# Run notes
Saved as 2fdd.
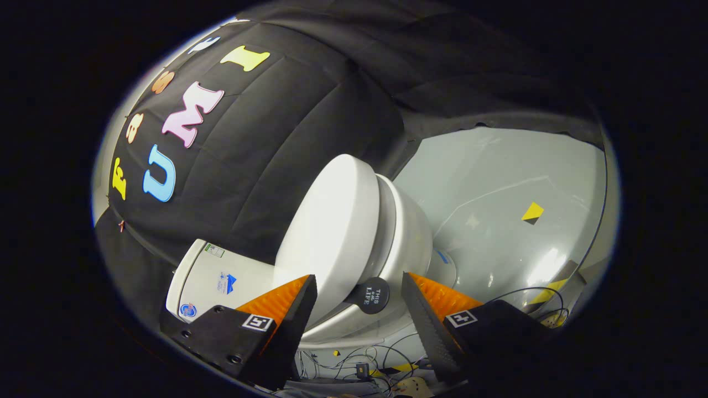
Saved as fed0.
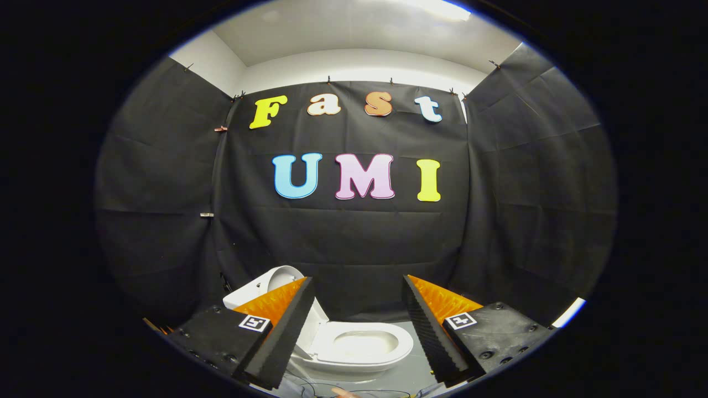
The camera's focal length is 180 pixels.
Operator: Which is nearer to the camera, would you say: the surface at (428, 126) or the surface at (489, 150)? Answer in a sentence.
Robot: Depth-wise, of the surface at (428, 126) and the surface at (489, 150), the nearer is the surface at (489, 150).
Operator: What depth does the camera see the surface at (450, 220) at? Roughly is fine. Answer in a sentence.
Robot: Measured from the camera, the surface at (450, 220) is 41 inches away.
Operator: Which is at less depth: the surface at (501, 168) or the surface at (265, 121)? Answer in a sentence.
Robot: Out of the surface at (501, 168) and the surface at (265, 121), closest to the camera is the surface at (501, 168).
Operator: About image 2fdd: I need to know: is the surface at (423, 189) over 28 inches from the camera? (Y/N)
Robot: N.
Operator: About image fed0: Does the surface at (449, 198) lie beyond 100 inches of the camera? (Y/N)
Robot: N.
